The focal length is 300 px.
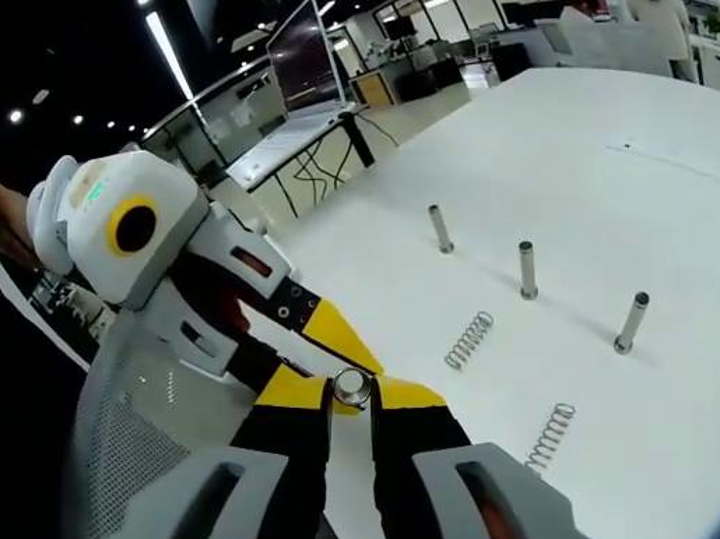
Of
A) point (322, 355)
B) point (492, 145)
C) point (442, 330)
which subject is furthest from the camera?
point (492, 145)

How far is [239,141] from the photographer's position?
16.620ft

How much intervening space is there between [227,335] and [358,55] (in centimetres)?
615.0

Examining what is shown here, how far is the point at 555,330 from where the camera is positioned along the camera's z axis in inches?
7.92

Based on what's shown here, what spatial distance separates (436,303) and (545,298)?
10.7 centimetres

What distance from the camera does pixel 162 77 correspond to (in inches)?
133.98

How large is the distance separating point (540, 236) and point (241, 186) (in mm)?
472

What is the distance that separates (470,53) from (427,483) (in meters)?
5.821

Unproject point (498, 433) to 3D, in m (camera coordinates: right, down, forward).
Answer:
(0.098, 0.116, 0.169)

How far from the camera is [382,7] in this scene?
13.424 ft

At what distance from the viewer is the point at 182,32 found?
8.560 feet

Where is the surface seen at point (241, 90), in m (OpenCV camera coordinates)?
(-2.309, -3.501, 4.690)

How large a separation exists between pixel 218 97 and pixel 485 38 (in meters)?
5.079

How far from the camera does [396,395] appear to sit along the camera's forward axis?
0.310ft

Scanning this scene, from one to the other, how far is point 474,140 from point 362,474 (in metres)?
0.571

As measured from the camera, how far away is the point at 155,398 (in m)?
0.212

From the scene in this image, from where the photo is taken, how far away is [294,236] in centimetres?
54.6

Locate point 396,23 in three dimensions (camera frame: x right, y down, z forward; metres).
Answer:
(0.698, -4.245, 3.793)

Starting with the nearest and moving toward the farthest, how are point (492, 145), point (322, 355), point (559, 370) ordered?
point (559, 370)
point (322, 355)
point (492, 145)

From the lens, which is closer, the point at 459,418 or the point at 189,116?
the point at 459,418

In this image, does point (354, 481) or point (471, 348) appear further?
point (471, 348)

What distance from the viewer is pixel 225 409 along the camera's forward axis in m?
0.261

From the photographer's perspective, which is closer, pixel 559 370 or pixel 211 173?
pixel 559 370
